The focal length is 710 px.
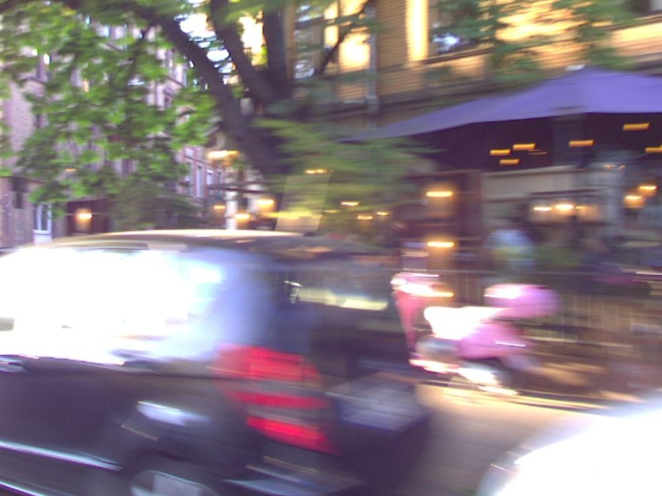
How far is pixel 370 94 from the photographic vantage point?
16148 mm

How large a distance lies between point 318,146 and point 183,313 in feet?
13.8

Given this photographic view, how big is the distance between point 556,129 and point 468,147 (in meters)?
1.33

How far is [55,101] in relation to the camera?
13.6m

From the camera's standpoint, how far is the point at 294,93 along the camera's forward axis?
11.6 metres

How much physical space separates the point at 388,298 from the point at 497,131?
7.50 metres

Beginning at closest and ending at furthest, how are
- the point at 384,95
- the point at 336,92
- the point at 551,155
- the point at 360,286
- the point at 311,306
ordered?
1. the point at 360,286
2. the point at 311,306
3. the point at 336,92
4. the point at 551,155
5. the point at 384,95

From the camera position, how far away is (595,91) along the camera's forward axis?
28.4ft

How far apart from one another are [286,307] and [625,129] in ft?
28.9

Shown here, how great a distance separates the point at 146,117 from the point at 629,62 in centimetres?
900

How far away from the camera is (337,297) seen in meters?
3.04

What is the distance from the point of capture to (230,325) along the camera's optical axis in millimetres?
4611

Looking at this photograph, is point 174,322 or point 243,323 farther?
point 174,322

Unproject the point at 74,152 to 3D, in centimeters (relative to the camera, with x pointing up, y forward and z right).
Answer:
(196, 1419, -537)

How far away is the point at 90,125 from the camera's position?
15.5m

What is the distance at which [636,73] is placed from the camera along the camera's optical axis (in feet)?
30.4

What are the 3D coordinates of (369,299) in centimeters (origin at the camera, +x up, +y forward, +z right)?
(-23, 333, 17)

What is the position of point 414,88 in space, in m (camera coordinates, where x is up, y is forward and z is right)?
(3.32, 15.72, 1.74)

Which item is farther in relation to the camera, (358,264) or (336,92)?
(336,92)

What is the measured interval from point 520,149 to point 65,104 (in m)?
8.76

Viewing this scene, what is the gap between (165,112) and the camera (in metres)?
14.3

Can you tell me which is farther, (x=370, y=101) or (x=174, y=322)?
(x=370, y=101)

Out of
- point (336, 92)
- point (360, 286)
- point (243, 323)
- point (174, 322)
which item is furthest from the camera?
point (336, 92)
